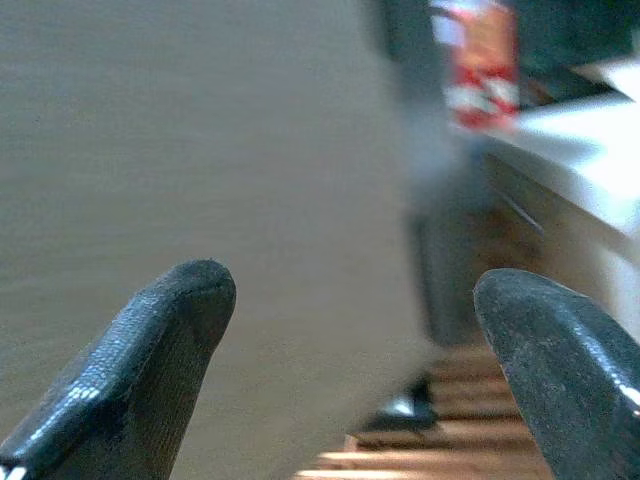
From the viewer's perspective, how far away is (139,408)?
6.0cm

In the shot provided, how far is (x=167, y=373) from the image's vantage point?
0.221 feet

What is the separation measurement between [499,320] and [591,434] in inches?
1.20

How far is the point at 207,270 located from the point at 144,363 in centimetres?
3.2

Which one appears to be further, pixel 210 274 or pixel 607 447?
pixel 210 274

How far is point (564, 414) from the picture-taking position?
0.226 feet

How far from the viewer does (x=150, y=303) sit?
70 mm

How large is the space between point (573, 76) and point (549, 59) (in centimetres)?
7.1

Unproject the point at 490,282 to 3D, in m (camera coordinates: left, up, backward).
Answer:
(-0.039, -0.010, -0.096)

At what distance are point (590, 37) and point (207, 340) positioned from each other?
1.111m

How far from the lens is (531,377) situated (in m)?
0.079

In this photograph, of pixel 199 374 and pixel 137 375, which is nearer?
pixel 137 375

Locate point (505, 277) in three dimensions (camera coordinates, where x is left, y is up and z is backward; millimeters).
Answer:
(-41, -9, -92)

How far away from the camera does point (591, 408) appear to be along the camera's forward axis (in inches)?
2.44

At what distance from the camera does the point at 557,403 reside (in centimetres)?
7.1

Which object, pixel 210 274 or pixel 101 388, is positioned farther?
pixel 210 274

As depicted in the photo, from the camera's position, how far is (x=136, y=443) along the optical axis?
61mm

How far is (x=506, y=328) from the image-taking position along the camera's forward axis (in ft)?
0.287

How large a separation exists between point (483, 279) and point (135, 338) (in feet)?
0.256

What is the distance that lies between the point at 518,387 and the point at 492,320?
0.051ft

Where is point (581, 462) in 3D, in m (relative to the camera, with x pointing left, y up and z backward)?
(-0.041, -0.036, -0.065)
